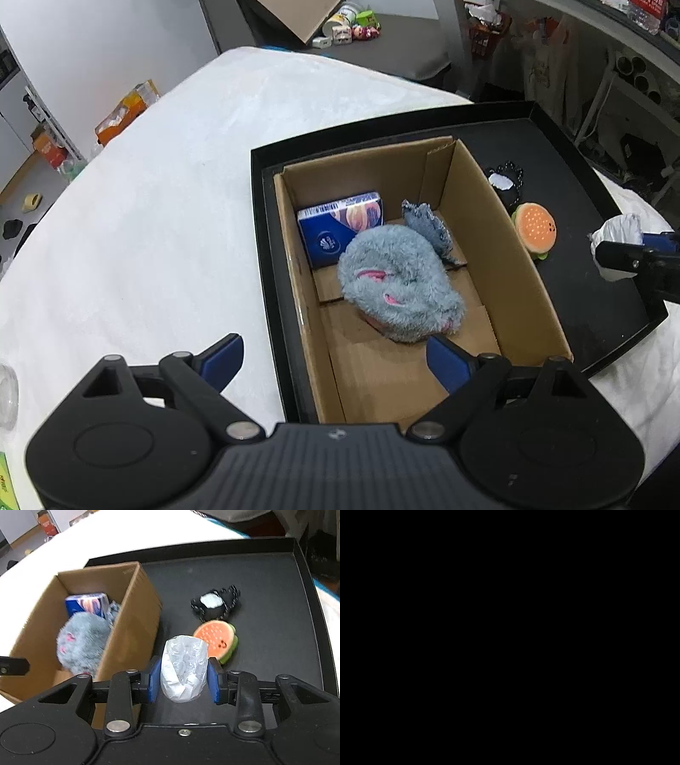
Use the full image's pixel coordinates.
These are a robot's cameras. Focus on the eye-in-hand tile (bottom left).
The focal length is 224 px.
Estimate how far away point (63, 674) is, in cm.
29.1
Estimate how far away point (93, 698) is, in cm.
8.5
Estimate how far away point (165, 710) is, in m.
0.24
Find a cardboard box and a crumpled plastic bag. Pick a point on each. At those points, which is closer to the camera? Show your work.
Cardboard box: at (130, 625), depth ≈ 23.4 cm
Crumpled plastic bag: at (183, 667), depth ≈ 12.4 cm
Depths: 12.4 < 23.4
Answer: crumpled plastic bag
